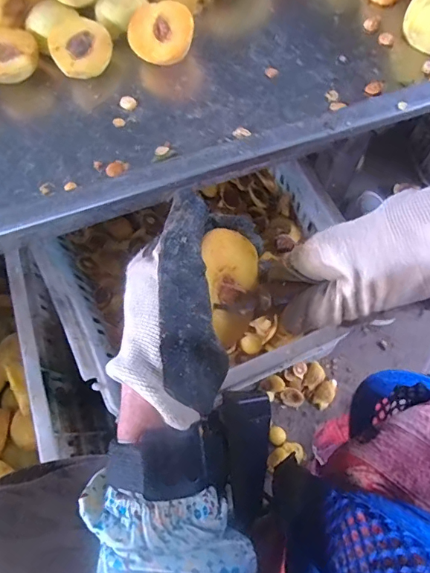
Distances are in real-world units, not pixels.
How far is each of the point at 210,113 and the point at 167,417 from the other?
13.12 inches

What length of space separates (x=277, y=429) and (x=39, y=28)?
25.42 inches

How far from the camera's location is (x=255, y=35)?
1.570ft

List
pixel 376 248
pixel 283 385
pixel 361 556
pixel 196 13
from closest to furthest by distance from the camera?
pixel 361 556 → pixel 376 248 → pixel 196 13 → pixel 283 385

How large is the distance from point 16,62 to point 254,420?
0.439 meters

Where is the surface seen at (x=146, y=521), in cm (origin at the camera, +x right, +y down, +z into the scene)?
(-3.4, 11.7, 21.6)

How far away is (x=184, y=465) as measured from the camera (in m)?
0.231

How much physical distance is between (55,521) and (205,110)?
395 millimetres

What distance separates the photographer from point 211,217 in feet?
0.975

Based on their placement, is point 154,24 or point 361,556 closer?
point 361,556

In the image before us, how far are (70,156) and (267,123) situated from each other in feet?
0.672

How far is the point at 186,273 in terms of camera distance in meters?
0.250

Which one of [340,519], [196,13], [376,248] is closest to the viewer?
[340,519]

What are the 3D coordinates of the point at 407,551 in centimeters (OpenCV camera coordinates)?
(8.1, 11.1, 18.2)

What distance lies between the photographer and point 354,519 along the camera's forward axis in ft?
0.697

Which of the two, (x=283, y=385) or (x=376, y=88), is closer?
(x=376, y=88)

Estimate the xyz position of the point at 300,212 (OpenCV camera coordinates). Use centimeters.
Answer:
(12.3, -10.6, 62.1)

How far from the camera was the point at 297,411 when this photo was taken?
2.395 feet

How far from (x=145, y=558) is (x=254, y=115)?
395 millimetres

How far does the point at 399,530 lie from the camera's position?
190 millimetres

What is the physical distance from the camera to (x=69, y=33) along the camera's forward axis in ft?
1.497

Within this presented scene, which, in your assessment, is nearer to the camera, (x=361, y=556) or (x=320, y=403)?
(x=361, y=556)

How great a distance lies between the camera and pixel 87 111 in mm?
463
